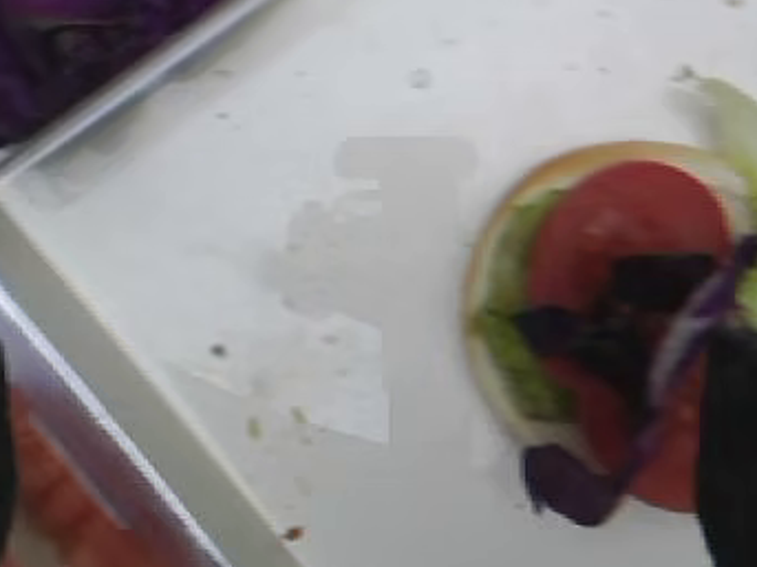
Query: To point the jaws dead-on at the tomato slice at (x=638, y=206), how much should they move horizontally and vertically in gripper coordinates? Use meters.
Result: It's 0.074 m to the right and 0.040 m down in the gripper's frame.
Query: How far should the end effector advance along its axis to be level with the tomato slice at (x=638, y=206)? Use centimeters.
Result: 14.7 cm from the fingertips.
